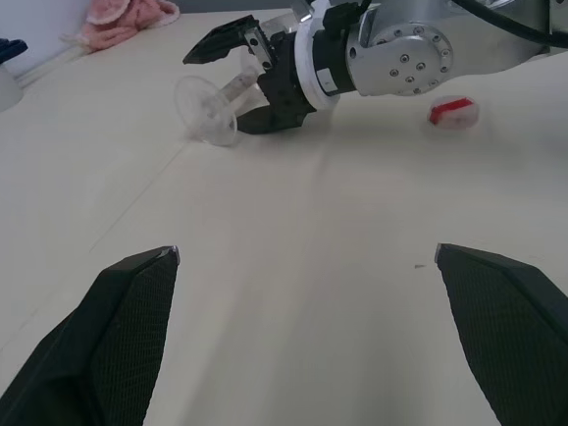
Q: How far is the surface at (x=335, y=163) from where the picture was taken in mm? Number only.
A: 316
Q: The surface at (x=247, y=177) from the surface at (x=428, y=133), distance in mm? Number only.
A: 155
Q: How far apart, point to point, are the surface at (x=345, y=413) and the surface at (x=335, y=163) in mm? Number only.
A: 193
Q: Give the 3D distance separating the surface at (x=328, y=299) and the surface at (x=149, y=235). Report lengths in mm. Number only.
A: 142
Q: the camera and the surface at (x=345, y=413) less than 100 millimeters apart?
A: No
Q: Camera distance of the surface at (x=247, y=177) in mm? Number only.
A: 320
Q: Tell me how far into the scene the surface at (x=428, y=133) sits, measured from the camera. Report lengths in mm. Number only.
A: 327
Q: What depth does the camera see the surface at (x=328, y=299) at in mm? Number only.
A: 222
